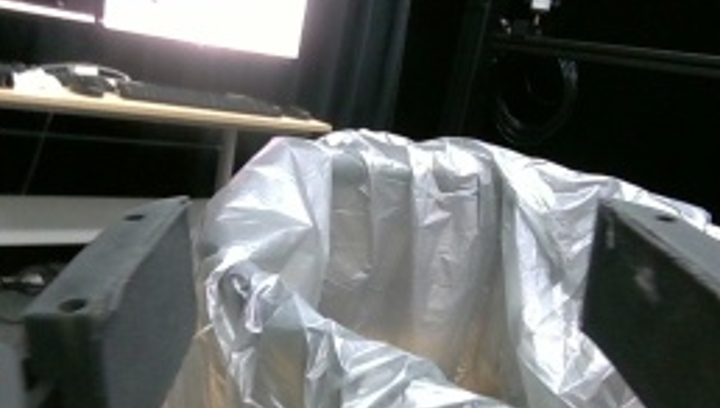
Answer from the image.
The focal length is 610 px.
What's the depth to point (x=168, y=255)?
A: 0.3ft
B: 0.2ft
A
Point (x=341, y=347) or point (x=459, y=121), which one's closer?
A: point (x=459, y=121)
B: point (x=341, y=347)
B
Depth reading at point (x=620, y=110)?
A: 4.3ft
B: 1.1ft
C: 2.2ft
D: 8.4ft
A
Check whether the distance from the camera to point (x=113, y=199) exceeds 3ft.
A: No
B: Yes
B
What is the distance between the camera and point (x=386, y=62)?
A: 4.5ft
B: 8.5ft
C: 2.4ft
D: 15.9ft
B
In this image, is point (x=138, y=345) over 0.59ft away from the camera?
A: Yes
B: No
B
